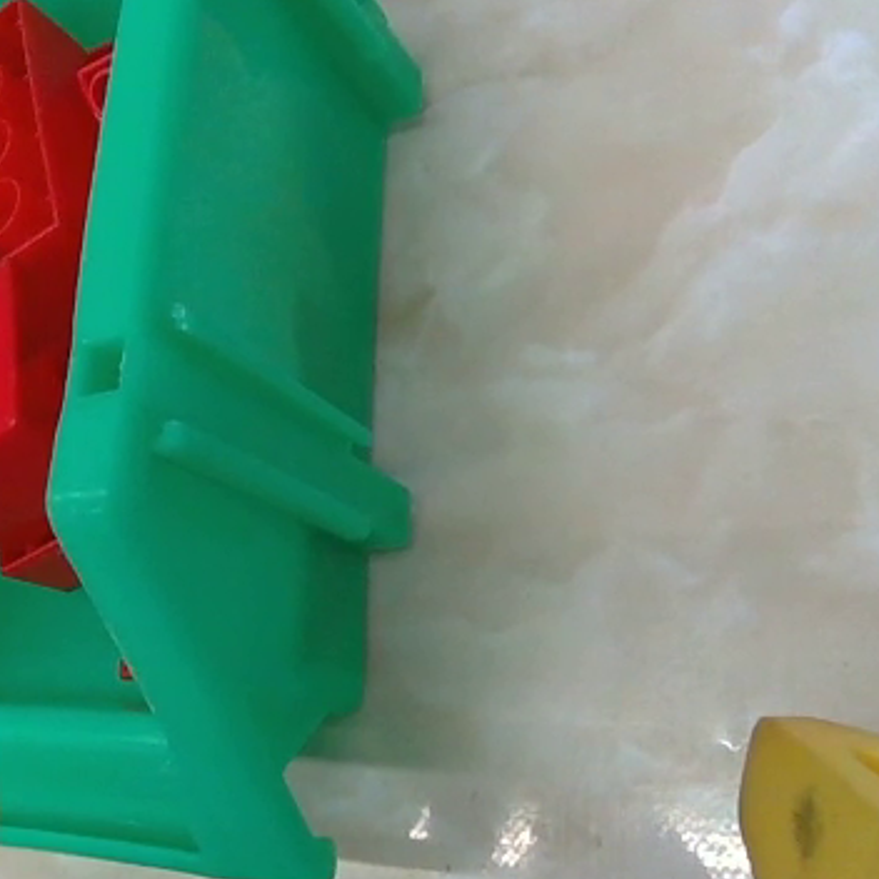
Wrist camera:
Looking at the gripper, is the green bin at 238,288 off to its left or its right? -> Left
Along the approach direction, how far is the green bin at 238,288 past the fingertips? Measure in meters. -> 0.064 m
image from the wrist: is it up or down to get on the green bin at 238,288 -> Up
